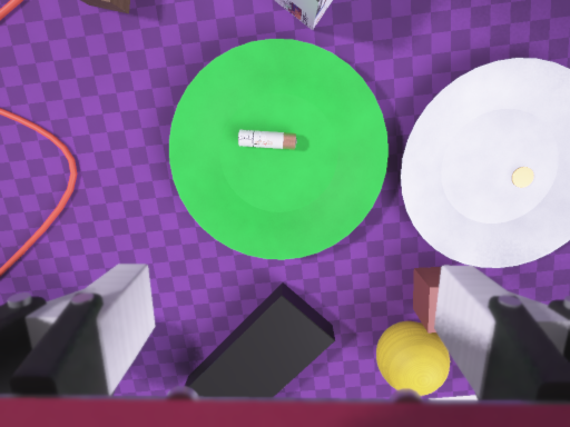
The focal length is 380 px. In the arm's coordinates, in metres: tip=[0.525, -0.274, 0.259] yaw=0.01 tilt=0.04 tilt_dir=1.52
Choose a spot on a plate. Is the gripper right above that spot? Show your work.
Plate: at (276, 181)
Spot straight below the gripper: (293, 176)
Error right in the picture: about -0.015 m
Error up in the picture: about -0.005 m
Picture right, in the arm's axes = (cos(yaw), sin(yaw)) = (cos(0.01), sin(0.01)) = (1.000, 0.010)
Picture up, in the arm's axes = (-sin(yaw), cos(yaw)) = (-0.010, 1.000)
Move = error right * picture right + error up * picture up = -0.015 * (1.000, 0.010) + (-0.005) * (-0.010, 1.000) = (-0.015, -0.005) m
Goal = tip + move = (0.525, -0.274) + (-0.015, -0.005) = (0.510, -0.279) m
Length of the move = sqrt((-0.015)^2 + (-0.005)^2) = 0.016 m
Lined up (within 0.02 m)? 0.016 < 0.02, so yes
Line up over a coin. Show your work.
Coin: at (522, 177)
Spot straight below the gripper: (293, 176)
Error right in the picture: about 0.209 m
Error up in the picture: about 0.000 m
Picture right, in the arm's axes = (cos(yaw), sin(yaw)) = (cos(0.01), sin(0.01)) = (1.000, 0.010)
Picture up, in the arm's axes = (-sin(yaw), cos(yaw)) = (-0.010, 1.000)
Move = error right * picture right + error up * picture up = 0.209 * (1.000, 0.010) + 0.000 * (-0.010, 1.000) = (0.209, 0.002) m
Goal = tip + move = (0.525, -0.274) + (0.209, 0.002) = (0.734, -0.272) m
Length of the move = sqrt(0.209^2 + 0.002^2) = 0.209 m
Lined up already (within 0.02 m)? 0.209 >= 0.02, so no
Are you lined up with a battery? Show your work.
Battery: at (267, 139)
Spot straight below the gripper: (293, 176)
Error right in the picture: about -0.022 m
Error up in the picture: about 0.035 m
Picture right, in the arm's axes = (cos(yaw), sin(yaw)) = (cos(0.01), sin(0.01)) = (1.000, 0.010)
Picture up, in the arm's axes = (-sin(yaw), cos(yaw)) = (-0.010, 1.000)
Move = error right * picture right + error up * picture up = -0.022 * (1.000, 0.010) + 0.035 * (-0.010, 1.000) = (-0.022, 0.035) m
Goal = tip + move = (0.525, -0.274) + (-0.022, 0.035) = (0.503, -0.239) m
Length of the move = sqrt((-0.022)^2 + 0.035^2) = 0.041 m
Lined up (within 0.02 m)? 0.041 >= 0.02, so no
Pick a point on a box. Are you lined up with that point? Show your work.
Box: at (265, 349)
Spot straight below the gripper: (293, 176)
Error right in the picture: about -0.026 m
Error up in the picture: about -0.165 m
Picture right, in the arm's axes = (cos(yaw), sin(yaw)) = (cos(0.01), sin(0.01)) = (1.000, 0.010)
Picture up, in the arm's axes = (-sin(yaw), cos(yaw)) = (-0.010, 1.000)
Move = error right * picture right + error up * picture up = -0.026 * (1.000, 0.010) + (-0.165) * (-0.010, 1.000) = (-0.024, -0.165) m
Goal = tip + move = (0.525, -0.274) + (-0.024, -0.165) = (0.501, -0.439) m
Length of the move = sqrt((-0.024)^2 + (-0.165)^2) = 0.167 m
Lined up (within 0.02 m)? 0.167 >= 0.02, so no
